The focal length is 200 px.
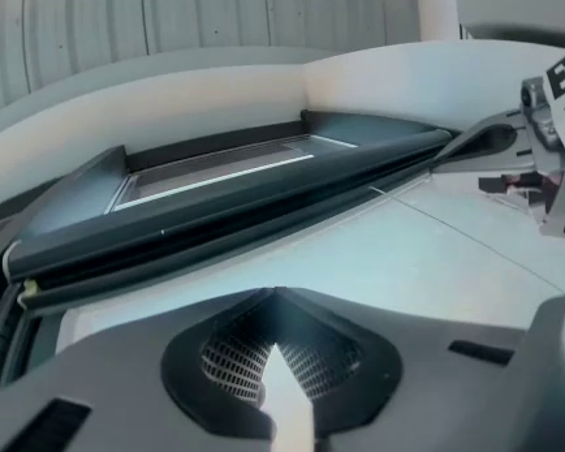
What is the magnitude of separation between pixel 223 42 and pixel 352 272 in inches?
50.47

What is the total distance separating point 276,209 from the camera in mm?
208

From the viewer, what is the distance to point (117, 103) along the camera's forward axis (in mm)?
530

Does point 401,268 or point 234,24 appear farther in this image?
point 234,24

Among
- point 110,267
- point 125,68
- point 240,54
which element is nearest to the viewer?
point 110,267

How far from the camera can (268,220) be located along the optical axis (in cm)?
20.9

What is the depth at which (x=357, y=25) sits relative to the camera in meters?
1.03

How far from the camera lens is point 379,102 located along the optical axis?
0.58 metres

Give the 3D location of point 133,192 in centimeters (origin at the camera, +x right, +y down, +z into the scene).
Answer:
(-46.7, -9.4, 51.5)

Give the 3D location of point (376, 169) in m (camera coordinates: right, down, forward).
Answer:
(0.141, -0.080, 0.269)

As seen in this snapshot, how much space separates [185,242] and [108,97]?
2.743 feet

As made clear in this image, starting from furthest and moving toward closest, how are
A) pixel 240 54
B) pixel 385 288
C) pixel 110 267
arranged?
1. pixel 240 54
2. pixel 385 288
3. pixel 110 267

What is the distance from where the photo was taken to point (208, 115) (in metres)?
0.73

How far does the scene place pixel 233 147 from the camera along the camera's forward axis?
0.82m

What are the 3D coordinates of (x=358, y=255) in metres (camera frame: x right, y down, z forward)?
(0.099, 0.040, 0.250)

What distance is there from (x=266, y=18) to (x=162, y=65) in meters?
0.73

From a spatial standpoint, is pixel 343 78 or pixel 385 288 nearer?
pixel 385 288

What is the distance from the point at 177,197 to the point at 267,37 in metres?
1.30

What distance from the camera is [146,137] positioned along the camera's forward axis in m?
0.65

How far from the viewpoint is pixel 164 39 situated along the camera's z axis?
64.0 cm

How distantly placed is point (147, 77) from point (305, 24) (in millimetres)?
1094

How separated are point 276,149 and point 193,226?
69.0 centimetres

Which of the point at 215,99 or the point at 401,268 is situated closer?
the point at 401,268
